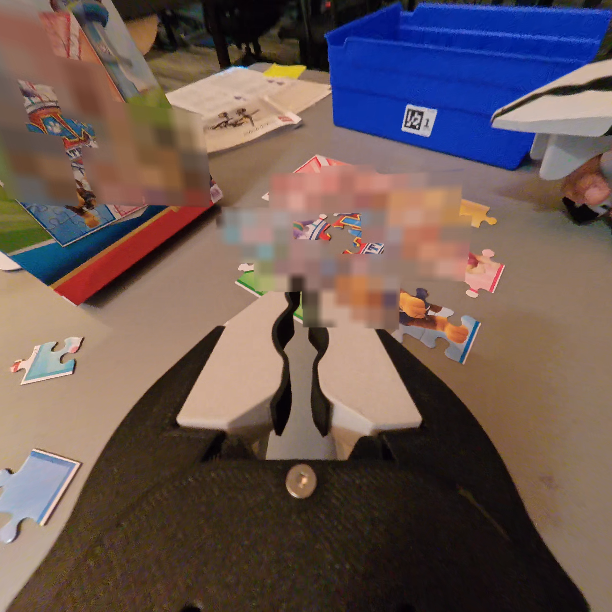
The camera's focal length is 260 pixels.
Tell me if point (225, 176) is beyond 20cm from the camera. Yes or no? yes
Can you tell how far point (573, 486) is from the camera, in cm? about 14.5cm
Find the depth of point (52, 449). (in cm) about 17.0cm
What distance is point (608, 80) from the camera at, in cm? about 17.0cm
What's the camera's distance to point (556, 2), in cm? about 252.7cm
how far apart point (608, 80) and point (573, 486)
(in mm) about 257mm
